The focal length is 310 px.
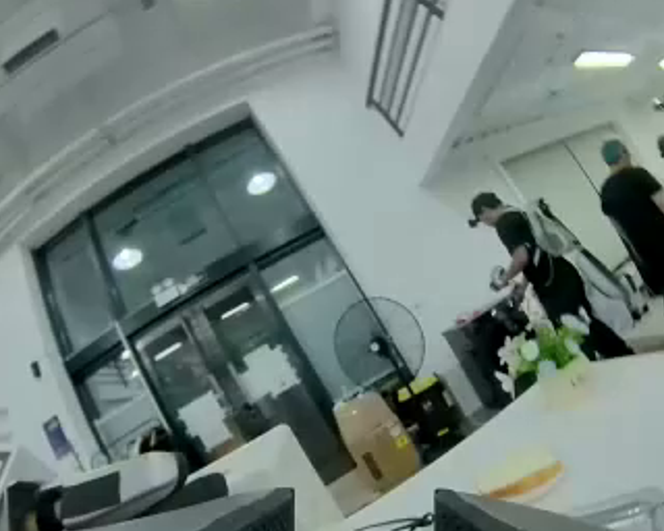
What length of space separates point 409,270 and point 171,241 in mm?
2716

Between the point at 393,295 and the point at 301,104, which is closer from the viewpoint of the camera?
the point at 393,295

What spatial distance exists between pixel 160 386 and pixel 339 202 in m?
2.723

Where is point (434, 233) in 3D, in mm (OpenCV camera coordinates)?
(1081, -366, 3292)

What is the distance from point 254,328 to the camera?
10.509ft

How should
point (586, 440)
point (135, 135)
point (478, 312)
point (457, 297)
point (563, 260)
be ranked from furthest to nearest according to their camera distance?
point (135, 135) → point (457, 297) → point (478, 312) → point (563, 260) → point (586, 440)

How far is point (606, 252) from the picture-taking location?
3413 mm

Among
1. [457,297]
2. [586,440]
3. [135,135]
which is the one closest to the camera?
[586,440]

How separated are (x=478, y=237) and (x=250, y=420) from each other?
311.0cm

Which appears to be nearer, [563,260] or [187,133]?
[563,260]

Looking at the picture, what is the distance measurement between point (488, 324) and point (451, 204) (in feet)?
5.274

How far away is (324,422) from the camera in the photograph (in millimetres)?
2886

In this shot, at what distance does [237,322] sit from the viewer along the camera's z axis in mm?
3220

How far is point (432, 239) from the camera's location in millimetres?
3267

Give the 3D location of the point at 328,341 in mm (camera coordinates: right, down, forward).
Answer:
(-36, 773, 3166)

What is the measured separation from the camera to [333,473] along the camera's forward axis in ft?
8.858

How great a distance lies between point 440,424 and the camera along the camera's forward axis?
2.342 m

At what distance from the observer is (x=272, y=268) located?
11.241 feet

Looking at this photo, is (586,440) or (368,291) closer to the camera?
(586,440)

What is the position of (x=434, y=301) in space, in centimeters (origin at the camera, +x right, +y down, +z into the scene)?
(103.1, 34.2, 304.5)

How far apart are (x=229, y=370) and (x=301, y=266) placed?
4.403 feet

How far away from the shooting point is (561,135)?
12.871 ft

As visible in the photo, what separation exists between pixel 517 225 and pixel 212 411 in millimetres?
3145
